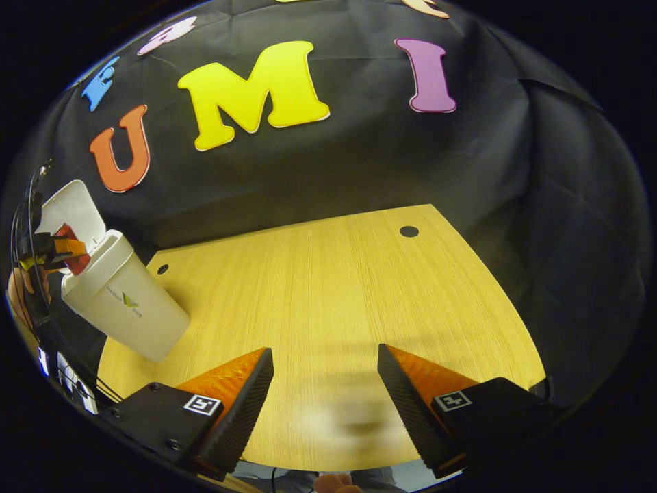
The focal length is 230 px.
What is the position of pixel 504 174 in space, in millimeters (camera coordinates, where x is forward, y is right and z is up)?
(532, 598, 283)

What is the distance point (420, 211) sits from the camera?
653mm

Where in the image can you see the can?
(79,264)

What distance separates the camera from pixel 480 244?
0.735m

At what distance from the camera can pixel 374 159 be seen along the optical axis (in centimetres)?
52.9

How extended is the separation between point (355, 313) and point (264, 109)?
0.547 meters

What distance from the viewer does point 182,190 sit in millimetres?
520

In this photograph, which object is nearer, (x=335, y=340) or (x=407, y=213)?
(x=335, y=340)

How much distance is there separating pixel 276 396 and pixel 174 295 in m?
0.428

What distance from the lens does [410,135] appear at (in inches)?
18.88

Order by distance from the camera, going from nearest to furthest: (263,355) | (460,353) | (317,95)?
(263,355) → (460,353) → (317,95)

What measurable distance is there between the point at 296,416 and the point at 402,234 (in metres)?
0.530

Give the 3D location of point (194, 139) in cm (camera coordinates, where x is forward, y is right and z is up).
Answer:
(42.7, -34.5, 31.9)

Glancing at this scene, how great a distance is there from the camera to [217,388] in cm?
7.9

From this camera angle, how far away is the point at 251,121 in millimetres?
425

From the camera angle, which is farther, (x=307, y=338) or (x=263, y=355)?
(x=307, y=338)

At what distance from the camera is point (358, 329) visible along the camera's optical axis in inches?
14.34

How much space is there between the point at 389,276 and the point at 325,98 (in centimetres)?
49.0
